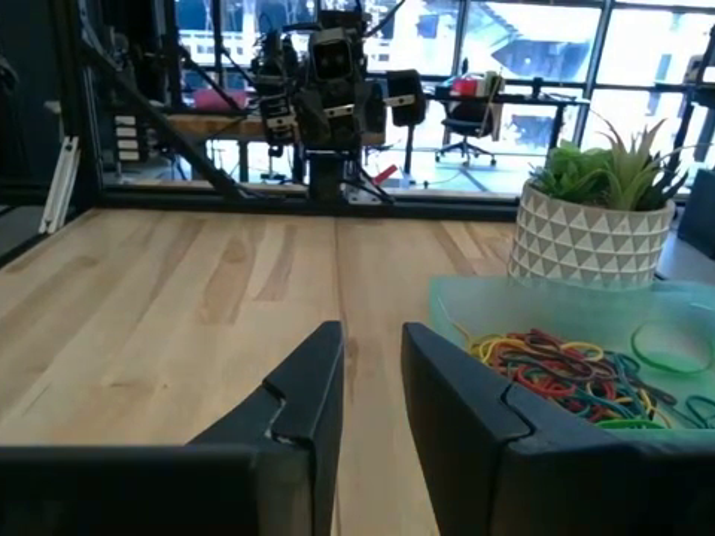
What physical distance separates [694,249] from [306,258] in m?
3.393

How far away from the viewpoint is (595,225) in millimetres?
415

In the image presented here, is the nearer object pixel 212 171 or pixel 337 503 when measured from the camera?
pixel 337 503

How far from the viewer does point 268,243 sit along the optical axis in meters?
0.630

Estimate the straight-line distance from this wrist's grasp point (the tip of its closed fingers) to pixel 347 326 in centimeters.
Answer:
34.4

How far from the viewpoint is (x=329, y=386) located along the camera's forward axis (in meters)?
0.075

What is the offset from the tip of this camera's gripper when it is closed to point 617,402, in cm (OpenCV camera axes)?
(16.6, 7.2, 21.9)

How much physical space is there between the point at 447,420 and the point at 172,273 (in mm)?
504

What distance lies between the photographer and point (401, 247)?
2.123 ft

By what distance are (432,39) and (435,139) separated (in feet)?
2.876

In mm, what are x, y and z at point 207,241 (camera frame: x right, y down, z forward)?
(-194, -34, 623)

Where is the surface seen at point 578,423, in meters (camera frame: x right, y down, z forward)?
(0.029, 0.020, 0.065)

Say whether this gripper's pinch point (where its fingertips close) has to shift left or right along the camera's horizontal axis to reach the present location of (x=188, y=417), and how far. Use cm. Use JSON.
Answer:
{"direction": "left", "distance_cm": 12.1}

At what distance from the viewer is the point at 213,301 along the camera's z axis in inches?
18.89

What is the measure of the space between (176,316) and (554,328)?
1.127ft

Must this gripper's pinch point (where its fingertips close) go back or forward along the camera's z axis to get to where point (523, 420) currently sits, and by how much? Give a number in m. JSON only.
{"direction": "back", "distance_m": 0.045}

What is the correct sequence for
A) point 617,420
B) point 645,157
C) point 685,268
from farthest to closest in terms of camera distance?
point 685,268, point 645,157, point 617,420

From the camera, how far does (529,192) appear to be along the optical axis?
457 mm

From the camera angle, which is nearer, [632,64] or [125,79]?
[125,79]

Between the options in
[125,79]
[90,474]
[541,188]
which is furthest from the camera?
[125,79]

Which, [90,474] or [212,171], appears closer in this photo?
[90,474]

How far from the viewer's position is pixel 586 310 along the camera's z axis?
1.427ft

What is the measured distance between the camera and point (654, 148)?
422mm

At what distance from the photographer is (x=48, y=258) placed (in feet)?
1.793

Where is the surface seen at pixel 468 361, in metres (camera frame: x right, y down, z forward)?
(0.019, 0.016, 0.085)

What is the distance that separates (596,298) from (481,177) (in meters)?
4.210

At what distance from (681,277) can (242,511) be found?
322.7cm
